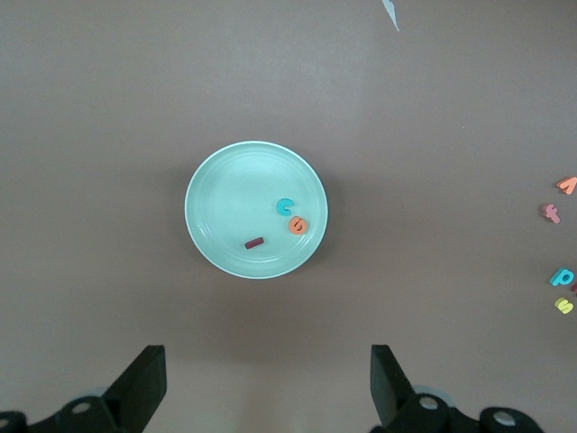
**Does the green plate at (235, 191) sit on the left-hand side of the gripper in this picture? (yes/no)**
yes

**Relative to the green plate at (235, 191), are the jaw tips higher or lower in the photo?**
lower

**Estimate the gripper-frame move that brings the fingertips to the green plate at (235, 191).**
6.9 cm to the left, 7.4 cm up, 34.1 cm forward

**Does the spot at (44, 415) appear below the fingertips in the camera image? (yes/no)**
yes

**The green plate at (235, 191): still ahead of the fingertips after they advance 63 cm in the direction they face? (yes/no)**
no

